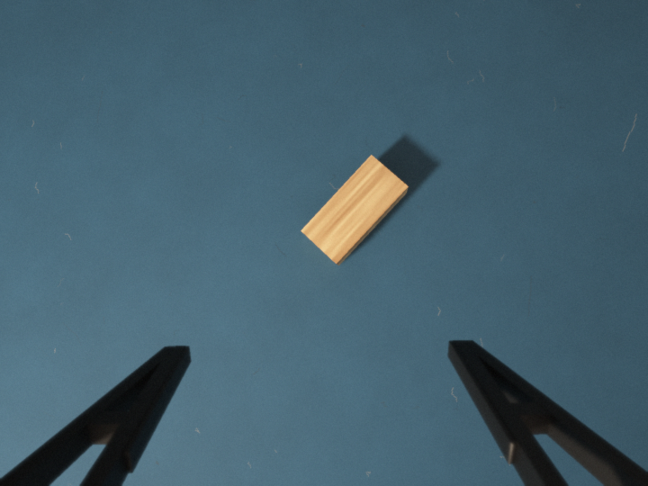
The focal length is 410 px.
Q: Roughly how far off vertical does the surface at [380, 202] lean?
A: 90 degrees
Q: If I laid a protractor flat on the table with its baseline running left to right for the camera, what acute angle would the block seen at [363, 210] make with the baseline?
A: 47 degrees
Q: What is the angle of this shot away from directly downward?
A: 10 degrees
